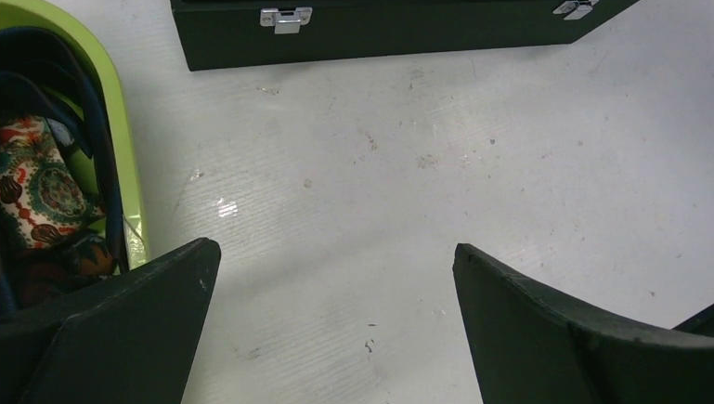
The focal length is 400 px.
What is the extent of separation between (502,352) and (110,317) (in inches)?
3.59

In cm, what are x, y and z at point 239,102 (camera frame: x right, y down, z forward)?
(-8.8, -7.4, 29.6)

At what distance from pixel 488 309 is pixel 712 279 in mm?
432

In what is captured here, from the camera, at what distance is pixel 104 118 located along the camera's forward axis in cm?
20.6

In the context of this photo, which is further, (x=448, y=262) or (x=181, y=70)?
(x=448, y=262)

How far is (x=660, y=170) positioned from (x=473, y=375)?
0.28 m

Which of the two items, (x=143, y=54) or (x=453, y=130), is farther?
(x=453, y=130)

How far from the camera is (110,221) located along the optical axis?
203 mm

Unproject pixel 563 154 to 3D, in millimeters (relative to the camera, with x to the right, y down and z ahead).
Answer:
(189, -43, 371)

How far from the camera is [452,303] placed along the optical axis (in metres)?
0.32

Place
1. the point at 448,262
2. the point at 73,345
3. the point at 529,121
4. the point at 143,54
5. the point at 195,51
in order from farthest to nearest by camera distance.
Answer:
the point at 529,121, the point at 448,262, the point at 143,54, the point at 195,51, the point at 73,345

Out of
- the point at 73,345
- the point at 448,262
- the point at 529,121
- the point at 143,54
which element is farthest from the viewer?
the point at 529,121

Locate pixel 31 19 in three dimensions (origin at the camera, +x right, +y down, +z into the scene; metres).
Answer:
(-0.166, -0.093, 0.199)

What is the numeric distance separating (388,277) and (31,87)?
260mm

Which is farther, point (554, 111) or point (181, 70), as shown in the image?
point (554, 111)

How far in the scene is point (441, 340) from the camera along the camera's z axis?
317 millimetres

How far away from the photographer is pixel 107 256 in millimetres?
250

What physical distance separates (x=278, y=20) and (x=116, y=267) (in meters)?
0.19

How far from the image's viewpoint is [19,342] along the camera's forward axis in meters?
0.06

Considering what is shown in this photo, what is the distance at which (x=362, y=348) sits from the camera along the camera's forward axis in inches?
11.77

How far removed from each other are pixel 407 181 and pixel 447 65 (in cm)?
11.1

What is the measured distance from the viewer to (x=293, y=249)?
29.4 centimetres

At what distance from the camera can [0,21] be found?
0.660ft
